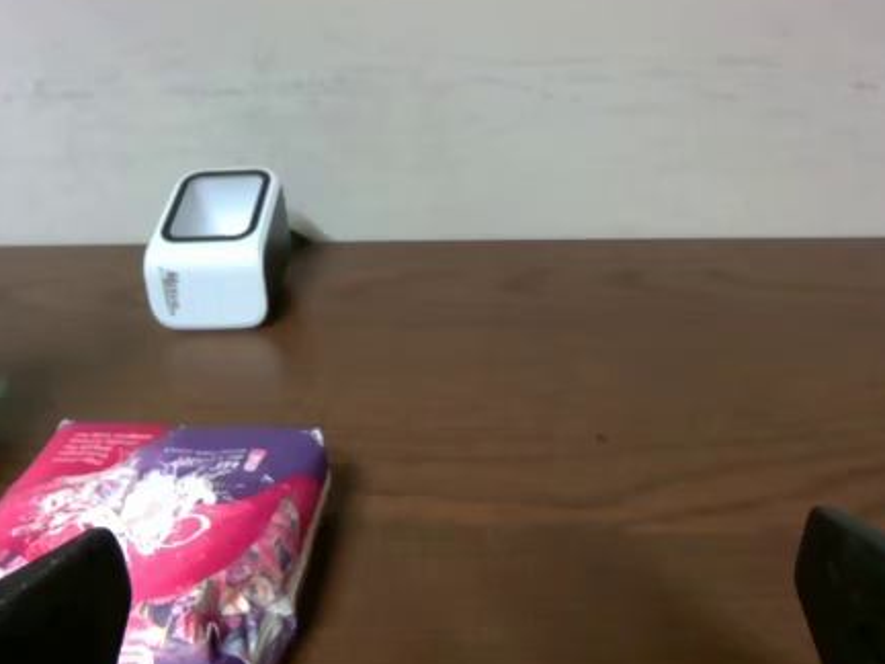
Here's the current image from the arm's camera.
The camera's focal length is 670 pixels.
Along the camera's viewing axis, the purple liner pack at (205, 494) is 25.7 centimetres out.
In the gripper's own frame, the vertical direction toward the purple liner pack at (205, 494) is down.
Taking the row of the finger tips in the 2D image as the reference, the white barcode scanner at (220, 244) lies above it.
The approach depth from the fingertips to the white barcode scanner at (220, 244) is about 38.1 centimetres.
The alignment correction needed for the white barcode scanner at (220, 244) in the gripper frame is 16.4 centimetres left and 6.4 centimetres down.
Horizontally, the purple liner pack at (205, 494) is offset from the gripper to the left.
